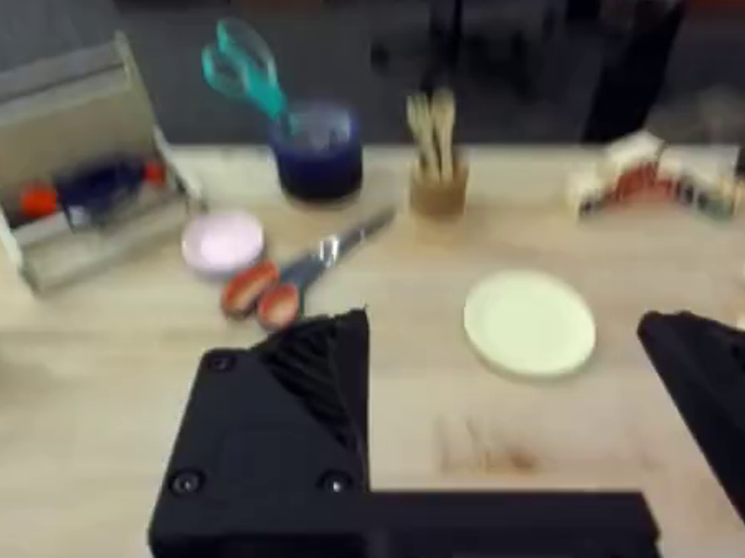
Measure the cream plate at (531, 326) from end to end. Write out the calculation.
Actual size ~ 11.9 cm
Edge pixels: (463, 324), (595, 324)
Apparent size = 595 - 463 = 132 px
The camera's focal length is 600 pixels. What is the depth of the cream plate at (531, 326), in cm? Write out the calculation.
Depth = focal length * actual size / apparent size = 600 * 11.9 / 132 = 54.1 cm
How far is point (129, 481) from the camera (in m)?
0.449
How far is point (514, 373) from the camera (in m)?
0.507
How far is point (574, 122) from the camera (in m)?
2.249
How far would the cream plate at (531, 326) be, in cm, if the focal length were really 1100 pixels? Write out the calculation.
Depth = focal length * actual size / apparent size = 1100 * 11.9 / 132 = 99.2 cm
